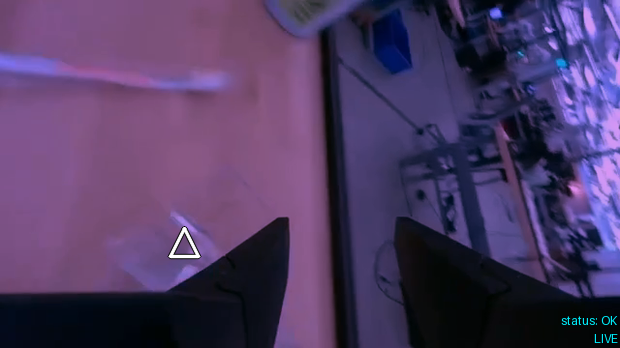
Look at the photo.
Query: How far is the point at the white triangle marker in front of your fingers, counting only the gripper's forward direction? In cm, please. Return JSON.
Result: {"value_cm": 10.5}
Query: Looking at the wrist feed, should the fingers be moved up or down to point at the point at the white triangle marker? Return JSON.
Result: {"value": "down"}
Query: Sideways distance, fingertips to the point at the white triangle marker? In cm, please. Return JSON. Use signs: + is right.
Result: {"right_cm": -10.6}
